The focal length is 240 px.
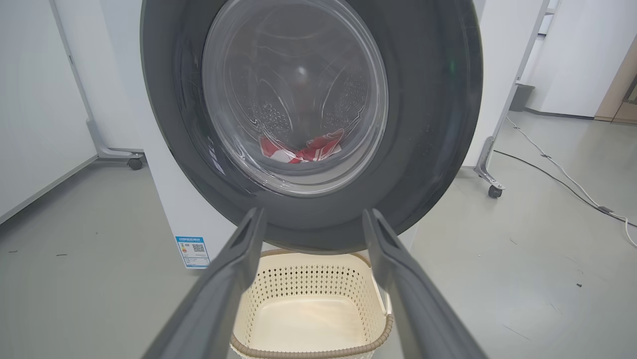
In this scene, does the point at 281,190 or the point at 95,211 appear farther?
the point at 95,211

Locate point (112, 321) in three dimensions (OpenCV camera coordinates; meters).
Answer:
(-0.457, 0.285, 0.522)

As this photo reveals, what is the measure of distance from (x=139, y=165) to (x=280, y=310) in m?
1.03

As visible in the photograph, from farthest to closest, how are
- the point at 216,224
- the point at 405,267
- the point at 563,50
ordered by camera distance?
the point at 563,50, the point at 216,224, the point at 405,267

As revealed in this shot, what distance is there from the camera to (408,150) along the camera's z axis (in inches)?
11.36

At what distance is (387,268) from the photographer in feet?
0.25

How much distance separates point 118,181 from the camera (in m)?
1.03

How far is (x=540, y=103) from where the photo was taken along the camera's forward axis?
8.520 feet

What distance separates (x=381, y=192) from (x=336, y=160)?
0.19m

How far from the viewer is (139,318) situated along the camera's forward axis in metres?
0.53

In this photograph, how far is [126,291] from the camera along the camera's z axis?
1.933ft

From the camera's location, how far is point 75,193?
3.066 ft

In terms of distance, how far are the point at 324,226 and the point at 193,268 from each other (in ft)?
1.42

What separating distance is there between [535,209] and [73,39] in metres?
1.96

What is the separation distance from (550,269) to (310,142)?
32.66 inches

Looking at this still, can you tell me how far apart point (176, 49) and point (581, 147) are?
2.64m

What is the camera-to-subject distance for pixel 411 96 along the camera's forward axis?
263 millimetres

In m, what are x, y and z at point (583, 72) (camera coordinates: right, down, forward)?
(2.710, -1.243, 2.322)

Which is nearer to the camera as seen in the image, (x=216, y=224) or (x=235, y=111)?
(x=235, y=111)

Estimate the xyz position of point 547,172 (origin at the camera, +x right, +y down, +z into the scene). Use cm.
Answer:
(129.7, -11.7, 133.9)

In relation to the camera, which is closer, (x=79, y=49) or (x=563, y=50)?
(x=79, y=49)

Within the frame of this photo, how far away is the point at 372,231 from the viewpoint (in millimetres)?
90

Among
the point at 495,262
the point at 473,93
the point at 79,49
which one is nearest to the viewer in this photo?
the point at 473,93
